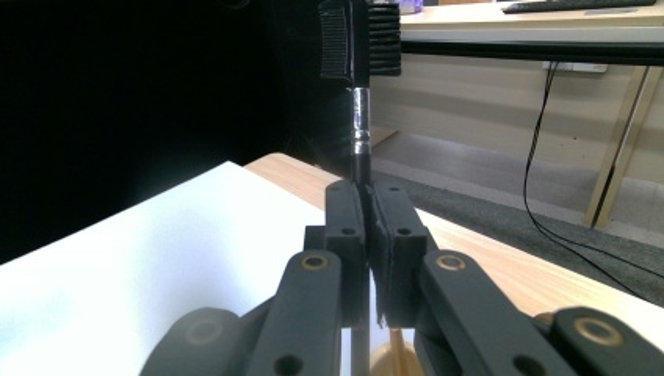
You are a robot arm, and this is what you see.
I want the one farther from the camera, point (x=479, y=185) or point (x=69, y=304).
Answer:
point (x=479, y=185)
Give the depth of point (x=310, y=102) relative to the camera. Roughly is fine.
Answer:
138 centimetres
Under 57 centimetres from the camera, point (x=119, y=257)? Yes or no?
Answer:
yes
Point (x=86, y=61) is how far from the camera? Roughly is fine.
Answer:
84 centimetres
Work out how far point (x=520, y=223) is from the camera's viewpoint. Roughly is fine.
Answer:
140 centimetres
Between point (x=86, y=61) and point (x=520, y=223), what's the distance? Roughly is fine.
Answer:
157 centimetres
What distance separates point (x=624, y=86) from the camera? Roughly is fine.
Answer:
102 centimetres
need distance point (x=624, y=86) to point (x=69, y=304)
Roughly is fine.
Answer:
141 centimetres
